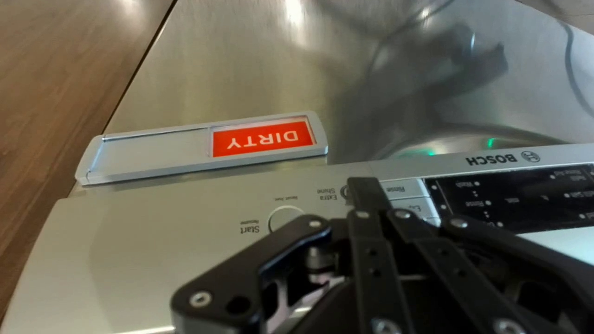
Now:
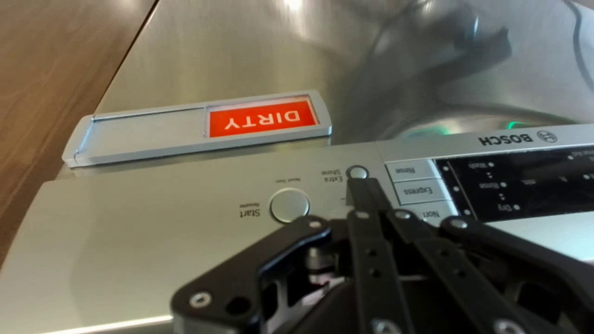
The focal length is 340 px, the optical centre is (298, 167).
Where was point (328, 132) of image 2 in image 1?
[325, 152]
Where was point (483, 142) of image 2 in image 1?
[470, 162]
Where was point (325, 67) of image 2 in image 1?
[323, 87]
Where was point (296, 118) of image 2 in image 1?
[294, 137]
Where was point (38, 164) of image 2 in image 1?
[51, 182]
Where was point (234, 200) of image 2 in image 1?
[235, 217]
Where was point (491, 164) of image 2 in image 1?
[477, 183]
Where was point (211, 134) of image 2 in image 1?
[214, 154]
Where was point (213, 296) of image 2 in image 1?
on the gripper
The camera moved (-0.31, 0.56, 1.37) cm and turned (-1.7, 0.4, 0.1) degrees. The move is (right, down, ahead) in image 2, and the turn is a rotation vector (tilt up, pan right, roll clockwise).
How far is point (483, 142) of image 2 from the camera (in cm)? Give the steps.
In image 1: (470, 162)
Lens distortion: small
With the camera's turn undone = (470, 162) rotated by (1.7, -0.4, -0.1) degrees = (467, 152)
Disparity in x = 467 - 483 = -16 px
Pixels from centre = 467 - 298 = 169 px
Depth = (focal length × move right - pixels from centre × move ahead) / disparity = (340 × (-0.31) - 169 × 1.37) / (-16) = (-105.4 - 231.53) / (-16) = -336.93 / (-16) = 21.1 cm
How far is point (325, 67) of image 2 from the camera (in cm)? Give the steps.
In image 1: (323, 87)
Lens distortion: small
With the camera's turn undone = (323, 87) rotated by (1.7, -0.4, -0.1) degrees = (321, 76)
Disparity in y = 76 - 67 = 9 px, too small to triangulate
Depth by eye ≈ 33.5 cm
